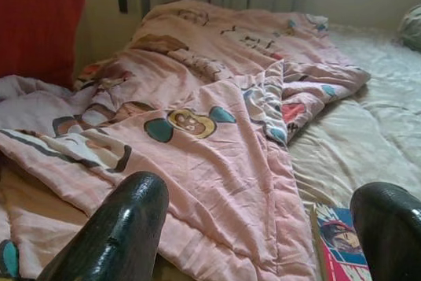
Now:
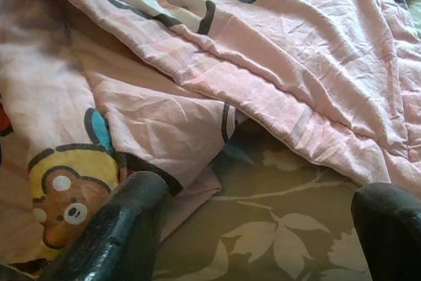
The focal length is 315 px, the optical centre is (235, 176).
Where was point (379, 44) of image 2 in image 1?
[262, 179]
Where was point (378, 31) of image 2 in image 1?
[262, 169]
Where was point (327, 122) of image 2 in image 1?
[214, 244]
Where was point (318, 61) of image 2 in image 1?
[211, 193]
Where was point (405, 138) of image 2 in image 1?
[275, 257]
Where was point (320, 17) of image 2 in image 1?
[217, 158]
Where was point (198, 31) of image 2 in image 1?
[115, 168]
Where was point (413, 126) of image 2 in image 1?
[281, 246]
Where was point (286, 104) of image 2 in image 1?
[179, 231]
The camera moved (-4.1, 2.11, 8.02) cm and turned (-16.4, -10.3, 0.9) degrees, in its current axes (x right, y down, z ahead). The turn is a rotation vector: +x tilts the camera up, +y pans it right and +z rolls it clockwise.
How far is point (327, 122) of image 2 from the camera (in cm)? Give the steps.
Match in image 1: (214, 244)
Lens distortion: small
Corrected for the turn = (214, 244) rotated by (16.4, 10.3, -0.9) degrees = (271, 152)
Shift in x = 271 - 327 = -56 px
Pixels from centre = 271 - 235 = 36 px
Depth = (focal length * move right - pixels from centre * move ahead) / shift = (315 * (-4.1) - 36 * 8.02) / (-56) = (-1291.5 - 288.72) / (-56) = -1580.22 / (-56) = 28.2 cm
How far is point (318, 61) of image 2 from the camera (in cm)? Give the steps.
Match in image 1: (211, 193)
Lens distortion: small
Corrected for the turn = (211, 193) rotated by (16.4, 10.3, -0.9) degrees = (268, 101)
Shift in x = 268 - 318 = -50 px
Pixels from centre = 268 - 235 = 33 px
Depth = (focal length * move right - pixels from centre * move ahead) / shift = (315 * (-4.1) - 33 * 8.02) / (-50) = (-1291.5 - 264.66) / (-50) = -1556.16 / (-50) = 31.1 cm
